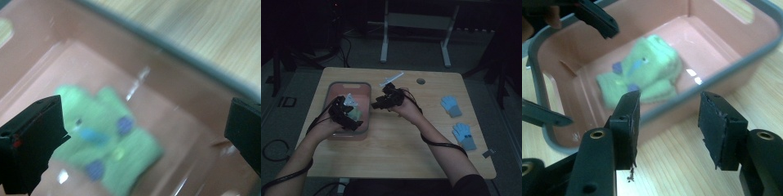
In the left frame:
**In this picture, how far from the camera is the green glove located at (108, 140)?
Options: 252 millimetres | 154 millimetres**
154 millimetres

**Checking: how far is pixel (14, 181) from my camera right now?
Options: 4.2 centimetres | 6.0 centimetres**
6.0 centimetres

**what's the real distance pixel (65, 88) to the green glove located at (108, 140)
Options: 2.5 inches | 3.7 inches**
2.5 inches

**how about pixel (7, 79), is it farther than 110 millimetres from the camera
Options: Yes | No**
Yes

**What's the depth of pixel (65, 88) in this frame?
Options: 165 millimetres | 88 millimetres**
165 millimetres

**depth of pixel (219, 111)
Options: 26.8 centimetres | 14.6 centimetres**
14.6 centimetres

